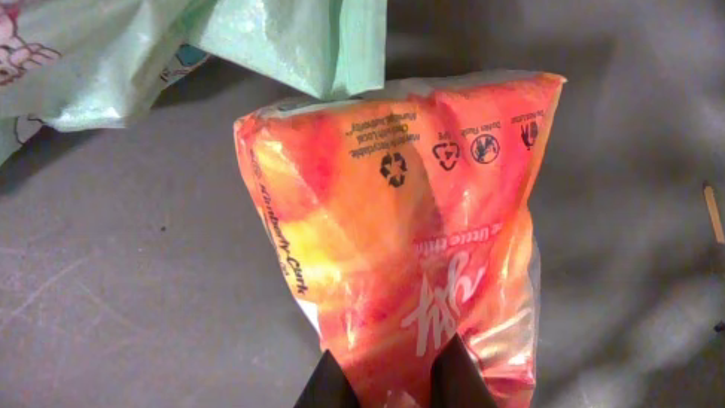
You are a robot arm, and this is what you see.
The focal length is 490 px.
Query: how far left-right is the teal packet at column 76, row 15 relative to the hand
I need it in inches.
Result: 1.7 in to the left
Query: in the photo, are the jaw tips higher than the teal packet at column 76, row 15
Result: no
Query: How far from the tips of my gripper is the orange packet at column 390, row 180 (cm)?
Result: 4.4 cm
